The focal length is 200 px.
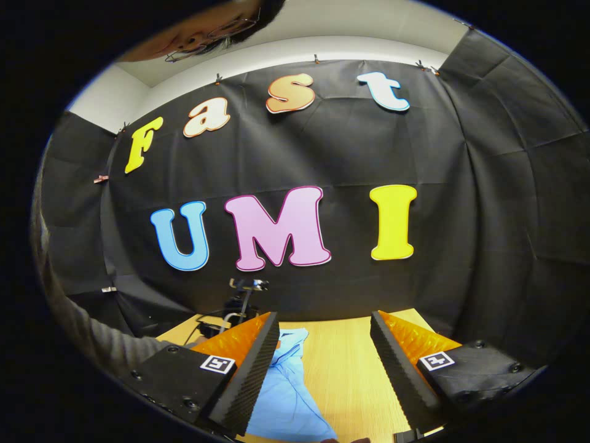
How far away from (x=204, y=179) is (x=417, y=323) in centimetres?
102.4

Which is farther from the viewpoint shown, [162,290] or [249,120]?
[162,290]

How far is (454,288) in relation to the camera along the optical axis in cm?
56.3

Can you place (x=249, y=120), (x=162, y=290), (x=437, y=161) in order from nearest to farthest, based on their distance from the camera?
(x=437, y=161) → (x=249, y=120) → (x=162, y=290)

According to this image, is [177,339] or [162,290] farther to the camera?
[162,290]

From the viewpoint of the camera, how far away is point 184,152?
71.6 centimetres

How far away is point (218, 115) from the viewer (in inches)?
27.49

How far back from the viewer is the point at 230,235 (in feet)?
2.370

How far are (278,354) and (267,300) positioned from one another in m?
0.278

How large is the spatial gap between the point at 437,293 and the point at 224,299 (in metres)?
0.915

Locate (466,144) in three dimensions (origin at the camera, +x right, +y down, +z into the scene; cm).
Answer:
(66.3, -36.2, 50.3)

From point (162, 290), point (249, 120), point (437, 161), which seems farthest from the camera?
point (162, 290)

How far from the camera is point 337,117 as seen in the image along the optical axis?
621 millimetres

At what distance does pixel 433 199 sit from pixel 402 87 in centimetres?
56.8

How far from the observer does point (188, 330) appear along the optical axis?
0.695 m

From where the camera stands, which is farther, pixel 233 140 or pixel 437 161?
pixel 233 140

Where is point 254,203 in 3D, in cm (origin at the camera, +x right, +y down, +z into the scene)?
(-14.8, -7.1, 69.8)

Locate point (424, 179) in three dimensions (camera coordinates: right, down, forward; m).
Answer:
(0.464, -0.177, 0.586)

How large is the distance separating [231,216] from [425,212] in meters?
0.721

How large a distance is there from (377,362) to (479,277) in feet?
1.763

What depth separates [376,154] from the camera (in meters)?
0.612

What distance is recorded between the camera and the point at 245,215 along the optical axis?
0.706 m

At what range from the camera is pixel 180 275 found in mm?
774
